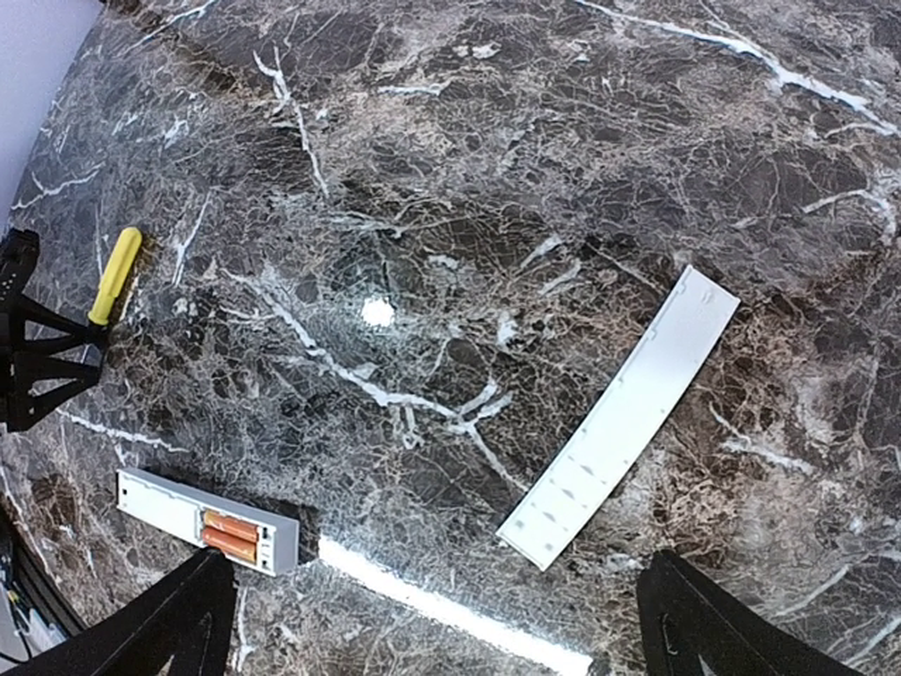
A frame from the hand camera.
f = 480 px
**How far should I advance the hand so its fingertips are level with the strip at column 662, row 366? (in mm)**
108 mm.

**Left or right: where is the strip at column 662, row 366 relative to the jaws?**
Right, judging by the image.

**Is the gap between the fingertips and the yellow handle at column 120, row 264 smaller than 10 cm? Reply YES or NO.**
NO

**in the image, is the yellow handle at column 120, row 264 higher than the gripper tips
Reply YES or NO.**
YES.

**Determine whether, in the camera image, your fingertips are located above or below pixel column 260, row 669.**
The fingertips appear above pixel column 260, row 669 in the camera image.

